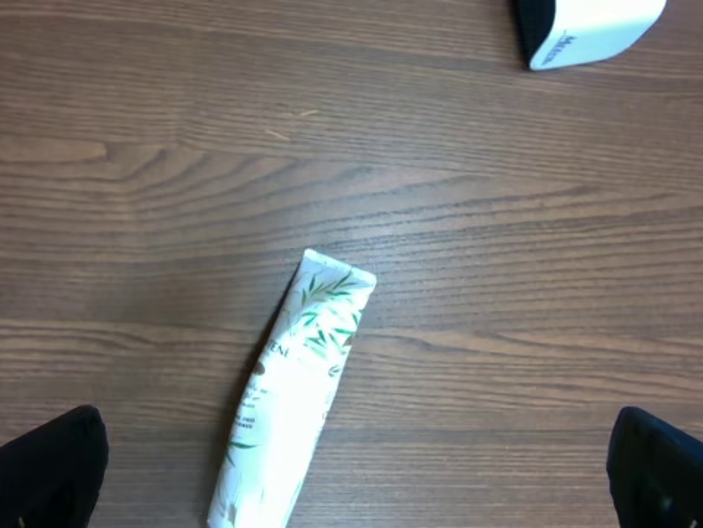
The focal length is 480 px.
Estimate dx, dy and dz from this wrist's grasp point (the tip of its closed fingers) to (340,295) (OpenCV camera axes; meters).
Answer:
(-0.006, -0.014, 0.208)

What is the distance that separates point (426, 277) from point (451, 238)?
36mm

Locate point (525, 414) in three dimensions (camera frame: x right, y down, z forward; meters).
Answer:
(0.132, 0.115, 0.361)

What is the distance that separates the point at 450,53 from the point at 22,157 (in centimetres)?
31.5

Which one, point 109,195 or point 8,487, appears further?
point 109,195

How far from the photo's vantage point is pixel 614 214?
38.4 cm

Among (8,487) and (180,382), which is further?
(180,382)

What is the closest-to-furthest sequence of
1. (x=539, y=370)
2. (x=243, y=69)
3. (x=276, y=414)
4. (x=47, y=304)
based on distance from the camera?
(x=276, y=414), (x=47, y=304), (x=243, y=69), (x=539, y=370)

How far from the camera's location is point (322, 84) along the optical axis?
0.351 metres

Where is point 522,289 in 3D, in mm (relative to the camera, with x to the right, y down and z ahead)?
(132, 20, 367)

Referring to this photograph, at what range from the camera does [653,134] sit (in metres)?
0.395

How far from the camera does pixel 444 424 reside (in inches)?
13.78

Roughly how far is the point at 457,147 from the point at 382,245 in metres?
0.097

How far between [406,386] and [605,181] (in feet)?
0.760

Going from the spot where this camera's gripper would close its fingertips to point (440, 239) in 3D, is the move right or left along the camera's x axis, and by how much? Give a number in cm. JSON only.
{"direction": "right", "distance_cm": 6.8}

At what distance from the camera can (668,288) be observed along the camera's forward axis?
388 millimetres

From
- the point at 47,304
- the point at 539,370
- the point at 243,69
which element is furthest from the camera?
the point at 539,370

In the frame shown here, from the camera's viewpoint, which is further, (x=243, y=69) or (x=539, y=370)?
(x=539, y=370)

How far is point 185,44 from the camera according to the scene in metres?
0.337

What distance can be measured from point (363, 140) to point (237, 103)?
0.094 metres

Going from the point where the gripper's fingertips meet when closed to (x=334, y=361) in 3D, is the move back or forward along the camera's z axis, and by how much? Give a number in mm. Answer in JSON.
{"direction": "forward", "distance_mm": 206}

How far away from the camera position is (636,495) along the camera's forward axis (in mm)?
79

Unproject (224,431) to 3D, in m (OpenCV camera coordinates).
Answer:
(-0.087, 0.115, 0.325)

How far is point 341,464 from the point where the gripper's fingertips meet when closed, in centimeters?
26.4

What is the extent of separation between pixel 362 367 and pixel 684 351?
0.270 m

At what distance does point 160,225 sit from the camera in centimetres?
32.7

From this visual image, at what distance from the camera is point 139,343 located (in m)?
0.320
